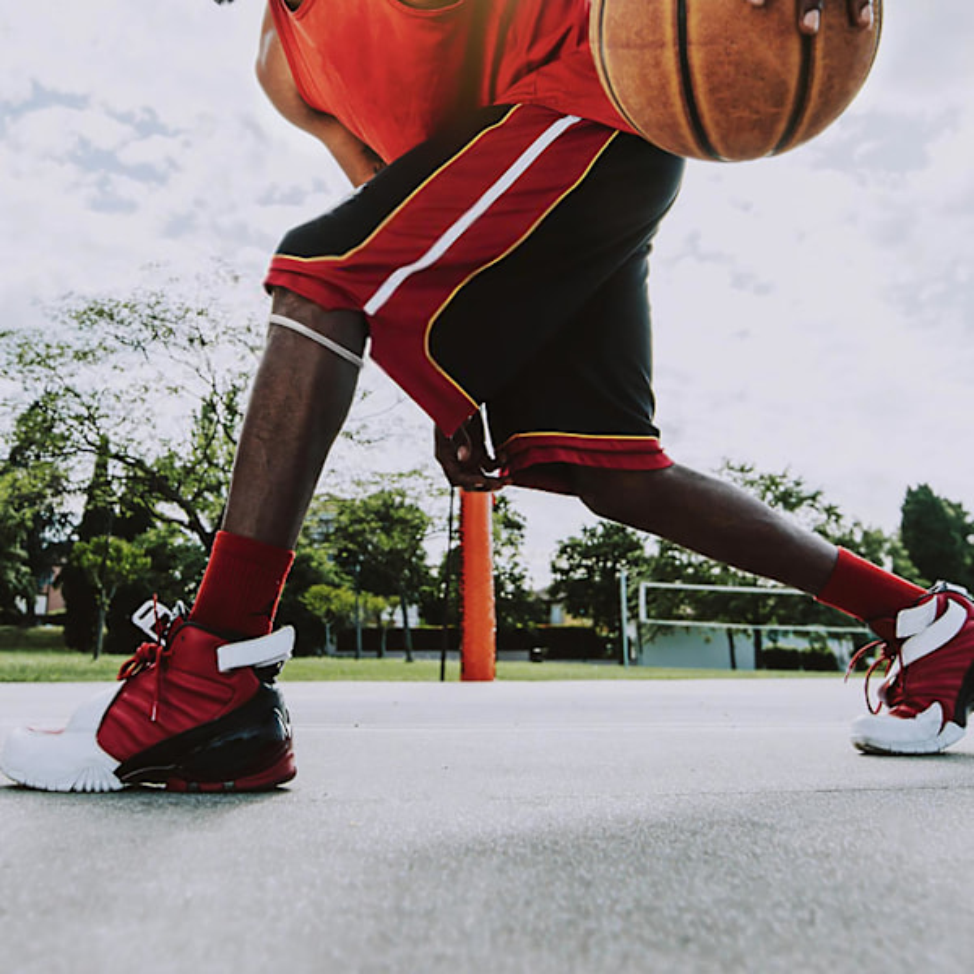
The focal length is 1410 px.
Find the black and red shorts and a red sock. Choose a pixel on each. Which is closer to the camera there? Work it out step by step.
Black and red shorts: pixel (507, 284), depth ≈ 151.1 cm
Red sock: pixel (241, 586), depth ≈ 136.9 cm
Compare the depths: 136.9 < 151.1
Closer to the camera: red sock
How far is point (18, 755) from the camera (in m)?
1.33
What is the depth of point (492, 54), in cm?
155.2
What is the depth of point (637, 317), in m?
1.70
